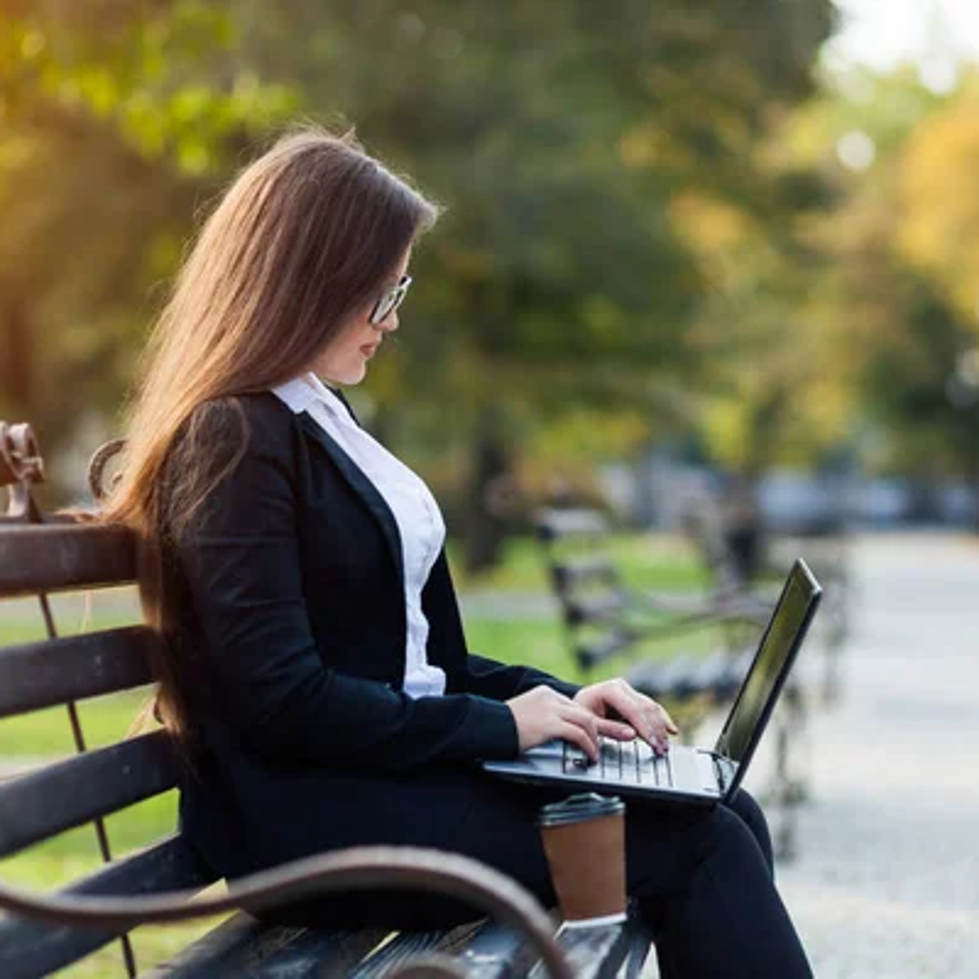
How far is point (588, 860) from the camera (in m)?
3.195
